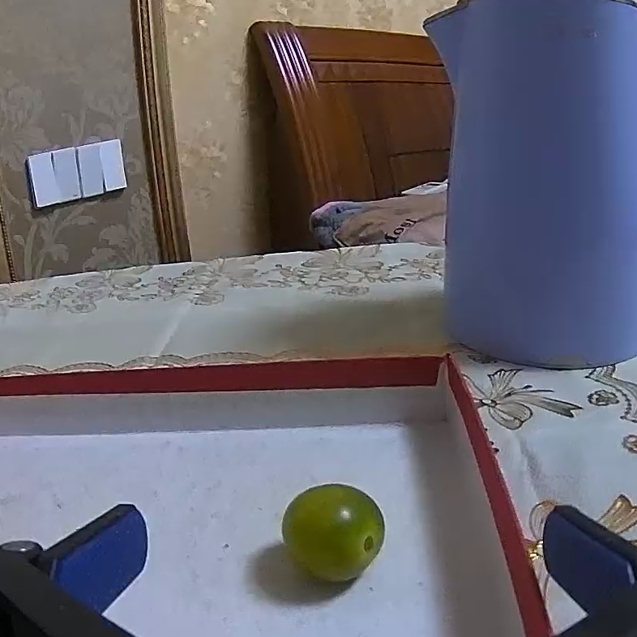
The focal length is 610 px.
**is there a blue kettle here
Reply YES or NO.**
YES

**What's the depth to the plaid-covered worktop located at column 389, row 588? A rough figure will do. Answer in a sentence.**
This photo doesn't show any plaid-covered worktop.

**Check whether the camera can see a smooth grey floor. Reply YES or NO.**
NO

**How wide should I open the fingers to get around the green fruit? A rough figure will do. Tell me briefly.**
Approximately 0.03 metres.

